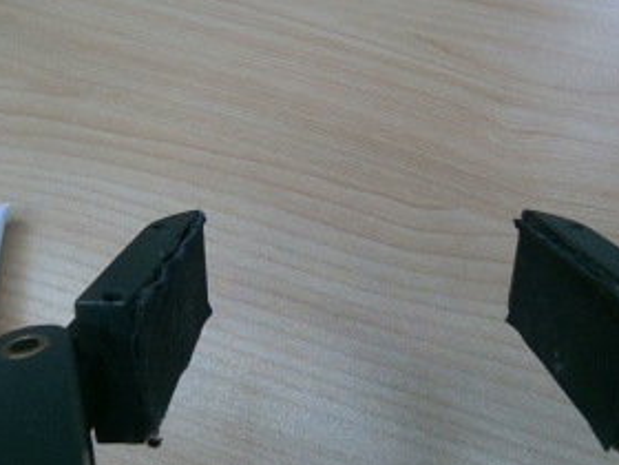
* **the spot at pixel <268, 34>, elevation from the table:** 0.0 cm.
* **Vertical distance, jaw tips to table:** 4.3 cm.
